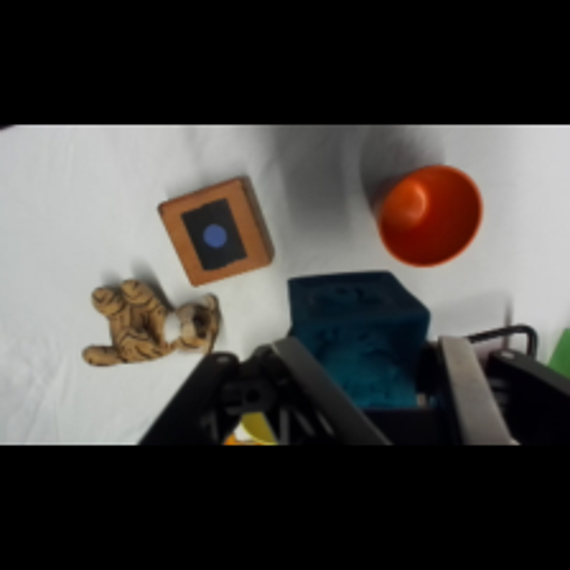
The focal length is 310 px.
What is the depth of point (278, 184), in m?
0.306
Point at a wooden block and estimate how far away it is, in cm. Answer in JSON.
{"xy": [215, 230], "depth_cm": 29.0}
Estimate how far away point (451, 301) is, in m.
0.337
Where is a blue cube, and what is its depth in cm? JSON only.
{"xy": [357, 329], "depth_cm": 12.1}
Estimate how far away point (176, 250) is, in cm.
30.0
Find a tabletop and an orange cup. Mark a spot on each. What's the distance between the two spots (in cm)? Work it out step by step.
Tabletop: at (77, 204), depth ≈ 32.6 cm
Orange cup: at (428, 215), depth ≈ 29.8 cm
Difference across the image ≈ 35.9 cm
Depth difference = 32.6 - 29.8 = 2.8 cm
Distance = √(difference across the image² + depth difference²) = √(35.9² + 2.8²) = 36.0 cm
